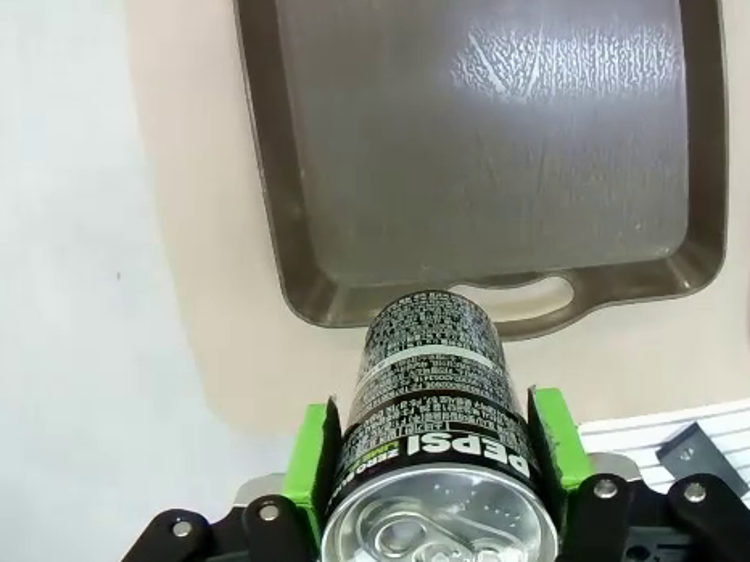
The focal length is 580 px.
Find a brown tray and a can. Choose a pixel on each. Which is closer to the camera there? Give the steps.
Brown tray: pixel (488, 97), depth ≈ 34.3 cm
Can: pixel (441, 532), depth ≈ 10.6 cm
Compare the depths: 10.6 < 34.3
Closer to the camera: can
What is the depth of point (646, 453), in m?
0.59
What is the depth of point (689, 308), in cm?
37.8
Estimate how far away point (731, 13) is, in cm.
31.1
